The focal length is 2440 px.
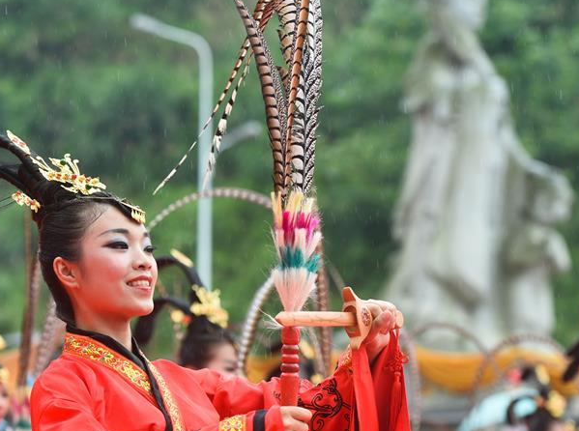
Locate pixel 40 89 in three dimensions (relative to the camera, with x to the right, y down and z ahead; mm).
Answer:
(-4410, -2231, 43088)

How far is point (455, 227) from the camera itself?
34332mm

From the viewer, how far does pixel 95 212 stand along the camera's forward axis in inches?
266

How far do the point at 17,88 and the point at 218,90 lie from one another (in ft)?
11.8

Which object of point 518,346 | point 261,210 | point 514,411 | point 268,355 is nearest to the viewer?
point 268,355

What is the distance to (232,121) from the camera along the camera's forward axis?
4261 cm

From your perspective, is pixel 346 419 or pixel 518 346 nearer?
pixel 346 419

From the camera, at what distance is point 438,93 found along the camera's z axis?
114 feet

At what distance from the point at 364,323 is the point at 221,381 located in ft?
3.81

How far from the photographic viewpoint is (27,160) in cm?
702

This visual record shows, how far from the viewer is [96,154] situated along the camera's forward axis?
43017 mm

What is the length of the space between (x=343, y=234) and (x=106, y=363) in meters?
35.4

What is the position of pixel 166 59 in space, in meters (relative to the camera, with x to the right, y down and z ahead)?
(-2.33, -2.96, 46.23)

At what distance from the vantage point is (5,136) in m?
7.21

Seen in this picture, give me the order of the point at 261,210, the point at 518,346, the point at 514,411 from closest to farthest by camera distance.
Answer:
the point at 514,411 → the point at 518,346 → the point at 261,210

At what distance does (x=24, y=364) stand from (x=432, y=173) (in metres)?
24.3

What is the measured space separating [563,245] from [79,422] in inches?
1157

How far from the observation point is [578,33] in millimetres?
42486

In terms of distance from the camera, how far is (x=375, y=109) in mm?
42309

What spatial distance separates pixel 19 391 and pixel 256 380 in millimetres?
4024

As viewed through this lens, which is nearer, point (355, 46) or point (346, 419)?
point (346, 419)

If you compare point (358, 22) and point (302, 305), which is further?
point (358, 22)

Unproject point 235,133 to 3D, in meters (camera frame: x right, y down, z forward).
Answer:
(-0.82, -1.24, 37.16)
